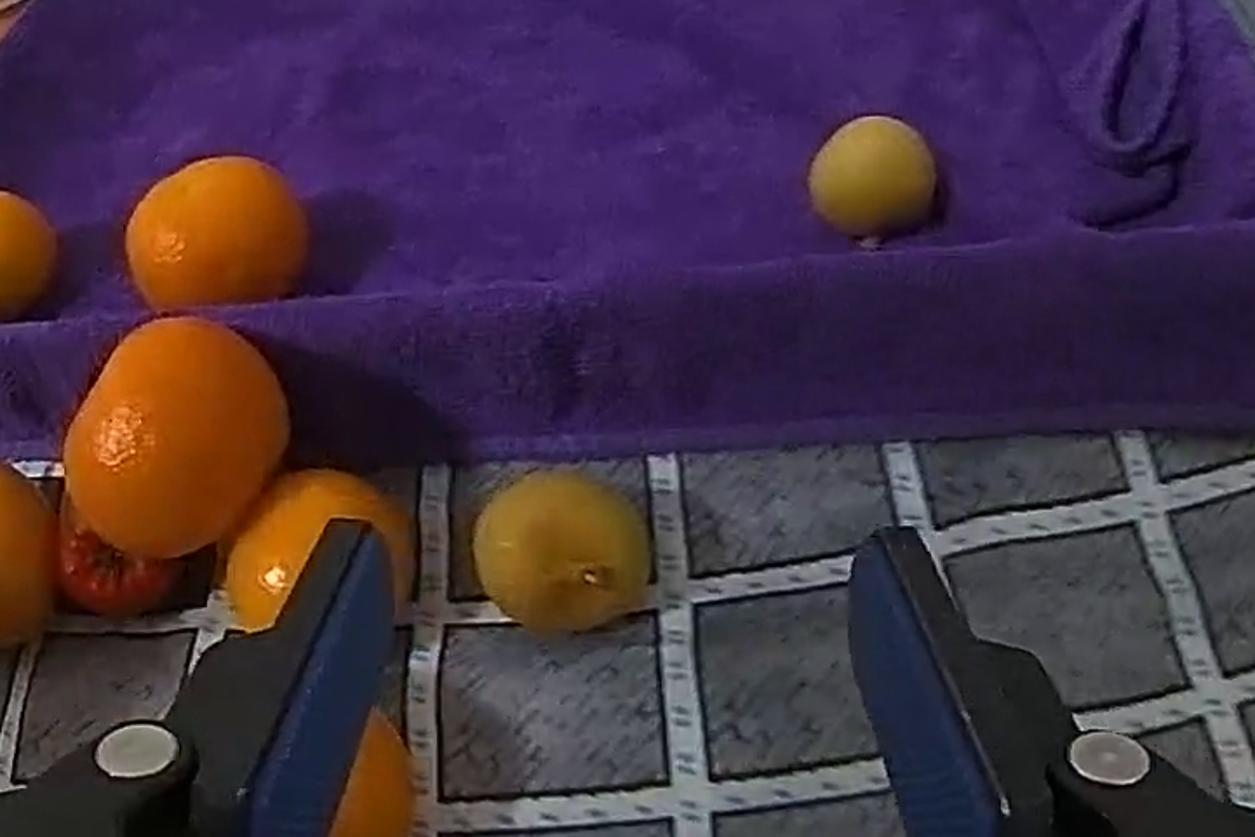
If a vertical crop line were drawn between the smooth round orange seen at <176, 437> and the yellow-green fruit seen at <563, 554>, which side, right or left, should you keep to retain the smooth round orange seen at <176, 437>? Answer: left
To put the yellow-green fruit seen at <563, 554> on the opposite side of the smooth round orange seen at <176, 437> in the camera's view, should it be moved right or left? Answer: left
